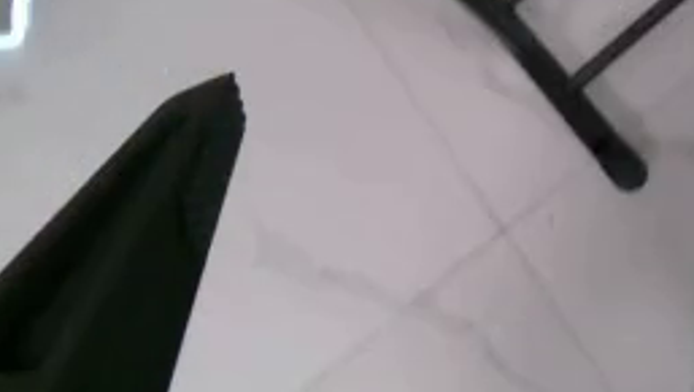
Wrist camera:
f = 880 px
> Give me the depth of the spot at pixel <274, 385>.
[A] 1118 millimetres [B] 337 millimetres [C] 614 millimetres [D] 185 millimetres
A
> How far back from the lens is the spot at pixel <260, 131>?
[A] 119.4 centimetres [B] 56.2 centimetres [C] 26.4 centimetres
A
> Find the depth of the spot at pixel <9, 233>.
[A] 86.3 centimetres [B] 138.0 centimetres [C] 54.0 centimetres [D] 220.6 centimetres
B
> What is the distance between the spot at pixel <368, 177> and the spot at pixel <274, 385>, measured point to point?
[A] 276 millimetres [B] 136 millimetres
A
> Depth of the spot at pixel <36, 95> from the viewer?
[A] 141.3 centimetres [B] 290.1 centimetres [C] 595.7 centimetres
A
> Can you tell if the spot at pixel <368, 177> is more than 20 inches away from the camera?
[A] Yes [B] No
A
